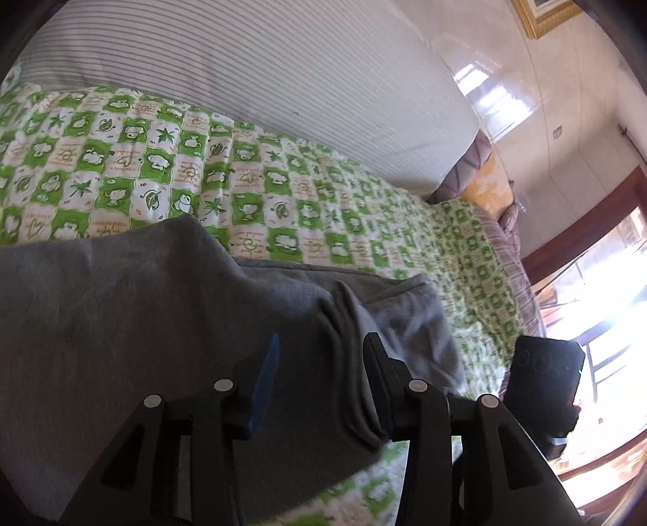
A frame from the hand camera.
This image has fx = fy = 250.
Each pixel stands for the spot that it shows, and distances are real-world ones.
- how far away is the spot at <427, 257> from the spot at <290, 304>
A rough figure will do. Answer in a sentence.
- distance from the spot at <290, 304> to the spot at <427, 257> is roughly 0.39 m
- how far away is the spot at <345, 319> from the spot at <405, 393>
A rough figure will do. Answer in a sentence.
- distance from the spot at <405, 393> to the spot at <345, 319> is roughly 0.09 m
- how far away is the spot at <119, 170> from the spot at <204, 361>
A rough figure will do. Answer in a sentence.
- distance from the spot at <204, 361> to the spot at <119, 170> is roughly 0.20 m
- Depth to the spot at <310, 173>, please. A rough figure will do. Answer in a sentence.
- The distance from the camera to the spot at <310, 173> is 0.35 m.
